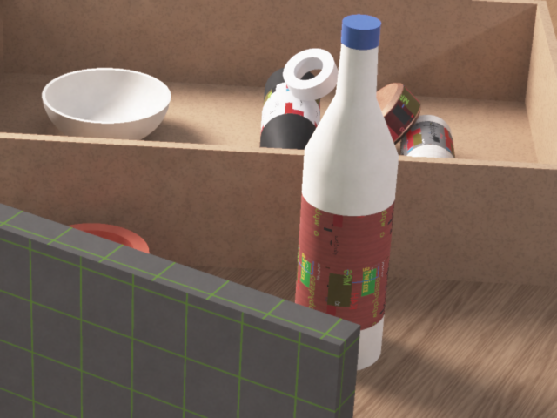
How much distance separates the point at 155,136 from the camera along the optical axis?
184.4 centimetres

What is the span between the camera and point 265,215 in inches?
62.82

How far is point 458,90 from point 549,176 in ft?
1.330

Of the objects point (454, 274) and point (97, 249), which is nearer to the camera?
point (97, 249)

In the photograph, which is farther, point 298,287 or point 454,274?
point 454,274

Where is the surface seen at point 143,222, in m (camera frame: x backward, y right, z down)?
(-1.603, -0.123, 0.012)

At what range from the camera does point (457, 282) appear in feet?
5.313

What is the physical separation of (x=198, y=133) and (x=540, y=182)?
42.8cm

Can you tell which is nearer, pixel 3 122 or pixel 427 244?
pixel 427 244

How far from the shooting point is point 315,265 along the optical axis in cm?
144.2

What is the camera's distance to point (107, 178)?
158.2cm

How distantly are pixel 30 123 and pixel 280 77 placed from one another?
0.879 ft

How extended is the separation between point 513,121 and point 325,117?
0.557 metres

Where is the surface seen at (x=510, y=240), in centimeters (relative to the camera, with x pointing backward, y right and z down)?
(-160.1, 21.0, 2.9)

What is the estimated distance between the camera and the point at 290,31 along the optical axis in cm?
193.0

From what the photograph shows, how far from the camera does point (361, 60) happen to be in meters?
1.370

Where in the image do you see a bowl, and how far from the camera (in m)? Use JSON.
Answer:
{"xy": [106, 104], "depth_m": 1.876}

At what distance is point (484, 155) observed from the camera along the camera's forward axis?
6.043 feet
